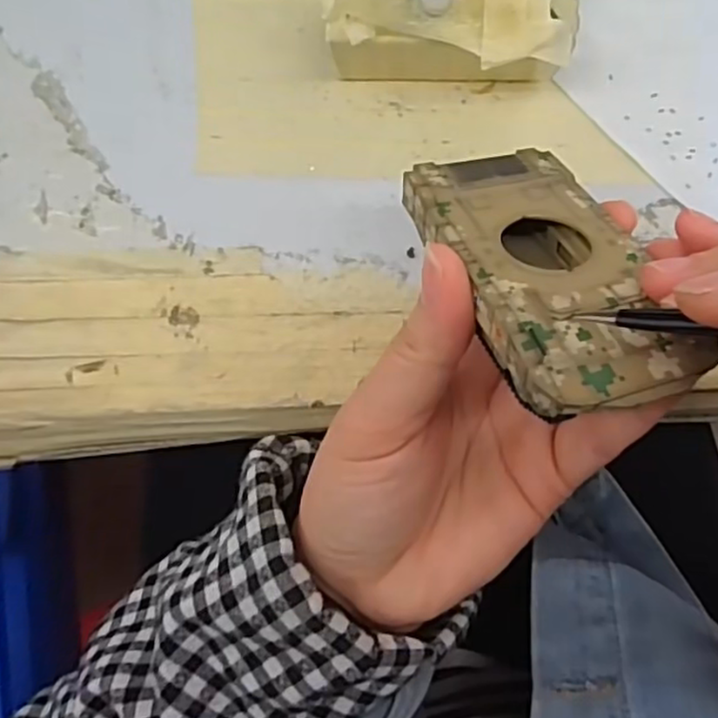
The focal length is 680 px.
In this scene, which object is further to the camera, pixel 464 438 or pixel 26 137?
pixel 26 137

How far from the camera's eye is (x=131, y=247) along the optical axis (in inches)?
10.59

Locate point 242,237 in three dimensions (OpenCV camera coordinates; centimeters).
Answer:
(-4.2, -4.7, 26.4)

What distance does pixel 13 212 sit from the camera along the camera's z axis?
0.275 meters

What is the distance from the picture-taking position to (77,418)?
0.895ft

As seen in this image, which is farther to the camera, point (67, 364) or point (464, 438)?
point (67, 364)

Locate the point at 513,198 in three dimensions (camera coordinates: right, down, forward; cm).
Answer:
(4.5, -4.7, 19.0)

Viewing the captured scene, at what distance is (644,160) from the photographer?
9.53 inches

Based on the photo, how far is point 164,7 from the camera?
26.9 centimetres

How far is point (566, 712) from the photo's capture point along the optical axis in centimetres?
25.4

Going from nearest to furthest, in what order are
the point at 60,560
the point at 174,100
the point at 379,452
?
the point at 379,452 < the point at 174,100 < the point at 60,560

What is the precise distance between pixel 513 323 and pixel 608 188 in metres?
0.125

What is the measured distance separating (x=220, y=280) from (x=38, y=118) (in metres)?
0.094

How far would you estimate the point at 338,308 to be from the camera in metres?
0.258

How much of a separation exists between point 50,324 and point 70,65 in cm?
10.0

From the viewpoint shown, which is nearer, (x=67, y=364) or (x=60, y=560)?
(x=67, y=364)

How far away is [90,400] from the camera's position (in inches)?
10.62

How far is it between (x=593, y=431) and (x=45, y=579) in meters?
0.482

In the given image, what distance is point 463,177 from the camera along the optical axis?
19.5cm

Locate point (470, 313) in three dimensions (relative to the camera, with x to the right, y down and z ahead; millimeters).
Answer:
(28, -12, 168)

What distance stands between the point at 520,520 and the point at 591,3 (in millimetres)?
196

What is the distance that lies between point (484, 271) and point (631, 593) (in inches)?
7.82

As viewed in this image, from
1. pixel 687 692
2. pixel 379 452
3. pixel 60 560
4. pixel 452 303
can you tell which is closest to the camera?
pixel 452 303
